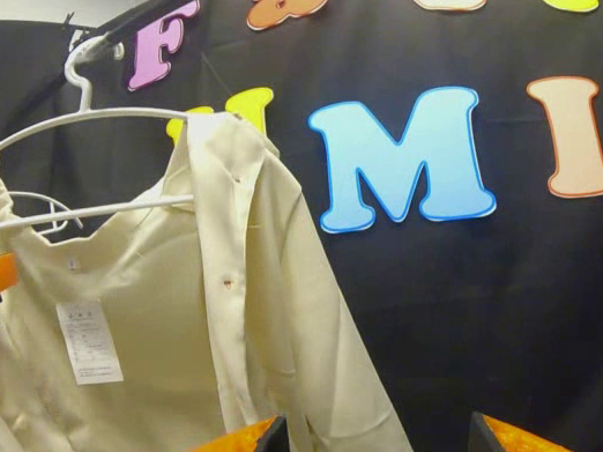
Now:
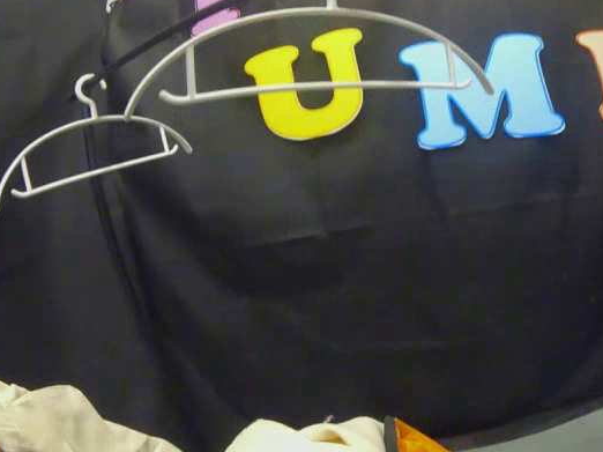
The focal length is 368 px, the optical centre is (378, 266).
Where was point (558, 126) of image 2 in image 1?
[488, 206]
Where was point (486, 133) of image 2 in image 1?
[398, 215]
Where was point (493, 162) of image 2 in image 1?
[406, 250]
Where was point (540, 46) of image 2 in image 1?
[474, 102]
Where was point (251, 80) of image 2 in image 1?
[171, 143]
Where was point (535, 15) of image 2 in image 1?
[477, 61]
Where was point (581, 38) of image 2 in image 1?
[533, 89]
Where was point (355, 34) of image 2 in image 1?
[267, 94]
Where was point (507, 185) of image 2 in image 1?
[421, 277]
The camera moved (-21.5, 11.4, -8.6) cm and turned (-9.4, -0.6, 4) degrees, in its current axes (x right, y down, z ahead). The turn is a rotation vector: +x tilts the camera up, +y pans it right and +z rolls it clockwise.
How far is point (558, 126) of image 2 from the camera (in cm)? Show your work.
Same point in image 1: (488, 206)
Lens distortion: too large to triangulate
Depth: about 74.3 cm
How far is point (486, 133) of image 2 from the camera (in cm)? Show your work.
Same point in image 1: (398, 215)
Lens distortion: too large to triangulate
Depth: about 77.3 cm
